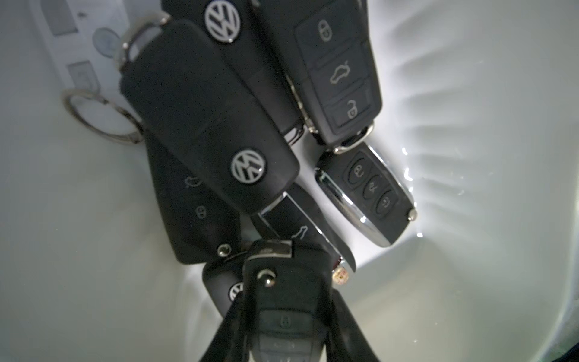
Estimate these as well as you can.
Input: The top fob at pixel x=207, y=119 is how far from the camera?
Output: 6.3 centimeters.
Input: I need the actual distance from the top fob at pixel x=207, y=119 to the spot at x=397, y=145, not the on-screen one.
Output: 10.0 centimeters.
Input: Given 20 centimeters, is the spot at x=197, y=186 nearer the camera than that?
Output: Yep.
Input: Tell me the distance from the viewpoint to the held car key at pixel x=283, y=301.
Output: 7.0 centimeters.
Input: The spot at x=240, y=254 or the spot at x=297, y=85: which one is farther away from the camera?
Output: The spot at x=240, y=254.
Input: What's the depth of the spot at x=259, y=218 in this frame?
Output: 9.8 centimeters.
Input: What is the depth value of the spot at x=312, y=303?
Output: 7.1 centimeters.
